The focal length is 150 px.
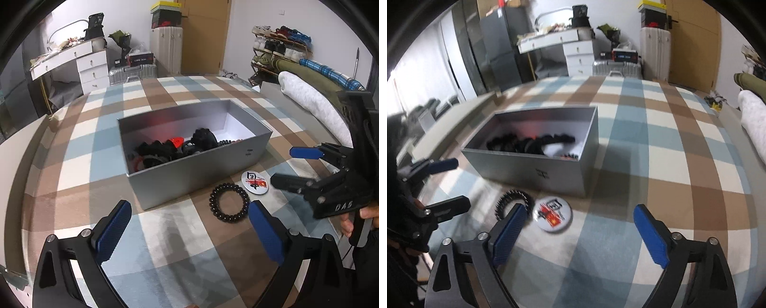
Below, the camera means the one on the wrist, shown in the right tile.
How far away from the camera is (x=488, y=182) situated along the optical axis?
197 millimetres

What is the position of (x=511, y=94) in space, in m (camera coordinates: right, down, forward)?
(-0.261, -0.268, 0.465)

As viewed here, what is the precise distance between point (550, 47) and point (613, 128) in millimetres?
2205

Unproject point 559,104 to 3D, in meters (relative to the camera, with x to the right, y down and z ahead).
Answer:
(-0.051, -0.149, 0.335)

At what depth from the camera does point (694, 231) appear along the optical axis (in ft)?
0.377

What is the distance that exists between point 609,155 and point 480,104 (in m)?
0.431

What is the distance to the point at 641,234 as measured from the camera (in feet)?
0.304

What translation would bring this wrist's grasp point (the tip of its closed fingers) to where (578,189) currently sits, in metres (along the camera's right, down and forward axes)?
(-0.004, -0.011, 0.023)

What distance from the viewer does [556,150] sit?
220mm

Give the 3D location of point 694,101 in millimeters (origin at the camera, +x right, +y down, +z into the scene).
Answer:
(341, -189, 310)

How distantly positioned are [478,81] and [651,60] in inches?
106.56

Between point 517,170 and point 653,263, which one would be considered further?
point 517,170

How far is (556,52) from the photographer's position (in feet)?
5.460

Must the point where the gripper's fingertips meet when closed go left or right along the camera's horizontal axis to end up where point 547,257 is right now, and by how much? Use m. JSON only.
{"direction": "left", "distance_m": 0.035}

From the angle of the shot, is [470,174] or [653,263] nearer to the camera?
[653,263]

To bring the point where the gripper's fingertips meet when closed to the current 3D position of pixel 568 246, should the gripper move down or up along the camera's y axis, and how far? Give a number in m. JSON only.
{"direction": "down", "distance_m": 0.046}

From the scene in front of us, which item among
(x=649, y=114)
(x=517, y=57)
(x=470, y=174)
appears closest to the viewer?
(x=470, y=174)

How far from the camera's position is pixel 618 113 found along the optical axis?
0.278 m

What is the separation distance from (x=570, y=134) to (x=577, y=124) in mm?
24

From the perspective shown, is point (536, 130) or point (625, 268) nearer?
point (625, 268)

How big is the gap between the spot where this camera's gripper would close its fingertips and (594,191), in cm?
4.4

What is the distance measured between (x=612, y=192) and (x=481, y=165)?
0.180m

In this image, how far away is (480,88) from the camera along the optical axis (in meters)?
1.971

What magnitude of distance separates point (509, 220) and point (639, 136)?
0.219m

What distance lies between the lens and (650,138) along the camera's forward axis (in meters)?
0.220

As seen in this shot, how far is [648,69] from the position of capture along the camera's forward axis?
1.154m

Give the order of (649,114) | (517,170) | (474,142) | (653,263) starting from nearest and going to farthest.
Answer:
(653,263), (517,170), (474,142), (649,114)
